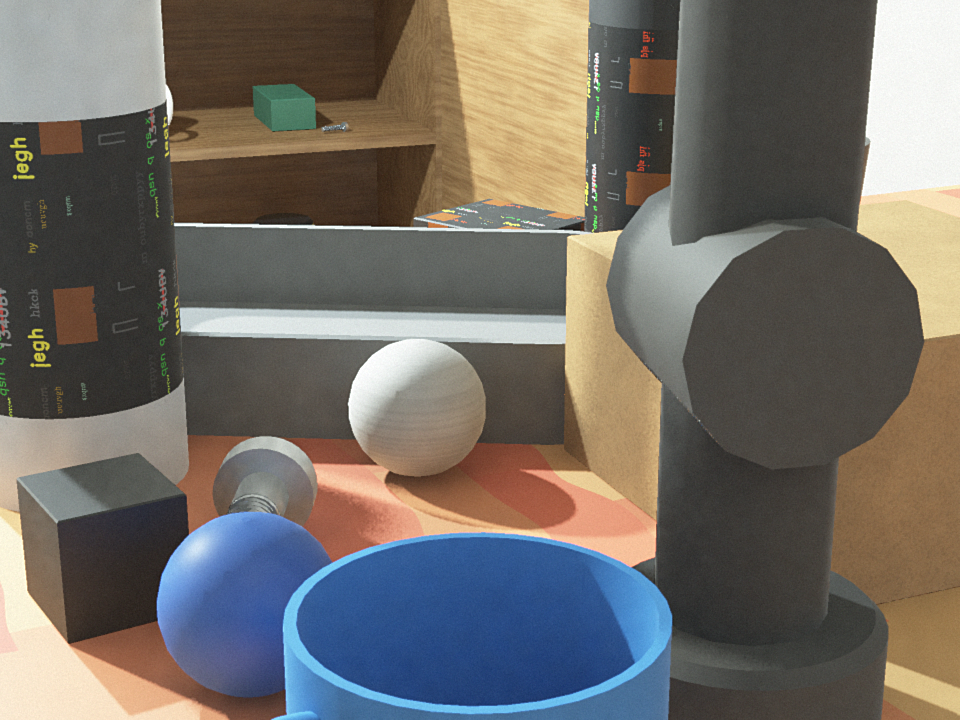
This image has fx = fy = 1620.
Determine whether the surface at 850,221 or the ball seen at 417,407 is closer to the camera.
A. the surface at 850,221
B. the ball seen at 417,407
A
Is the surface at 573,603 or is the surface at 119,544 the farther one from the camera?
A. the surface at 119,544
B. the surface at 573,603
A
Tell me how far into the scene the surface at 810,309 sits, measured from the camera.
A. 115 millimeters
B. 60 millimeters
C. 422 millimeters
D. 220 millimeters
C
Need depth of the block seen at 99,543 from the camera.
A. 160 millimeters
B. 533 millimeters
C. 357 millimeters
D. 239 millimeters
B
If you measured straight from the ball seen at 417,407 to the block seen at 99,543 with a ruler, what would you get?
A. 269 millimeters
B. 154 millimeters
B
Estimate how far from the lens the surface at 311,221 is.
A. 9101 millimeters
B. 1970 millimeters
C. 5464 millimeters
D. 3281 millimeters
B
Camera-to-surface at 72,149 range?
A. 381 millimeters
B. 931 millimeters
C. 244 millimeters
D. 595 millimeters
D
